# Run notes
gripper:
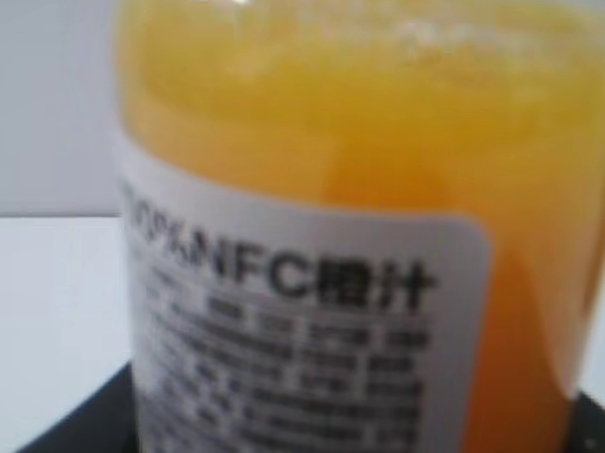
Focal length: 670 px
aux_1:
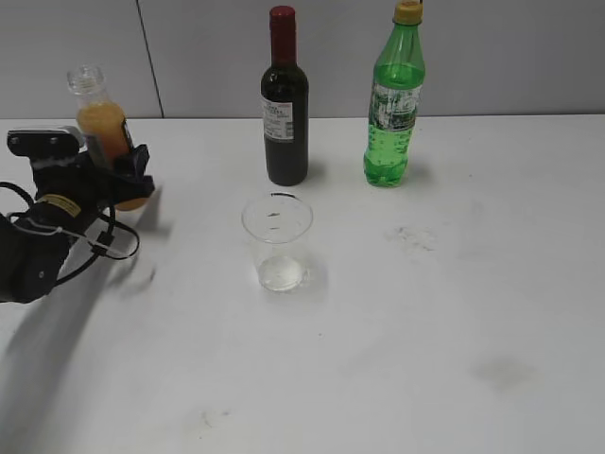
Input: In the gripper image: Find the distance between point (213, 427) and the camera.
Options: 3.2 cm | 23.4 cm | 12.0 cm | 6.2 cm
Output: 6.2 cm
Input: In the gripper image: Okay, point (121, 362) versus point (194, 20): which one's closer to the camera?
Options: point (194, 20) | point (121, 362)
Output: point (121, 362)
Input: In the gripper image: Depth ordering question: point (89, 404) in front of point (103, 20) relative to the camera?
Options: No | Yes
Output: Yes
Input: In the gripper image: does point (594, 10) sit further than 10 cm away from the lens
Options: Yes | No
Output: Yes
